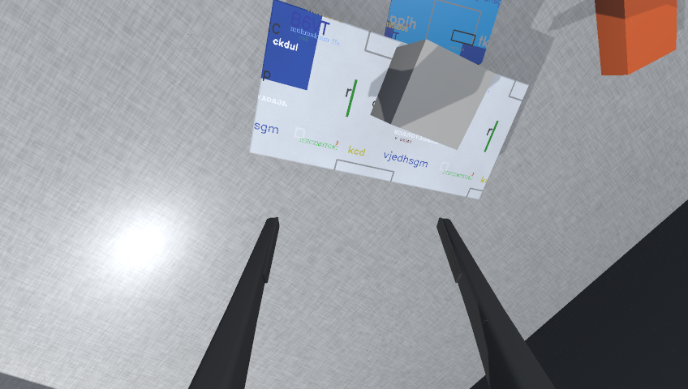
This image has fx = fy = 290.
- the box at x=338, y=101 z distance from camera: 19.2 centimeters
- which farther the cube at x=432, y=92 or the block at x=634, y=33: the block
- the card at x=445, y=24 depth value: 22.6 centimeters
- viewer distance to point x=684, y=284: 182.1 centimeters
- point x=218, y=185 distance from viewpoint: 24.2 centimeters
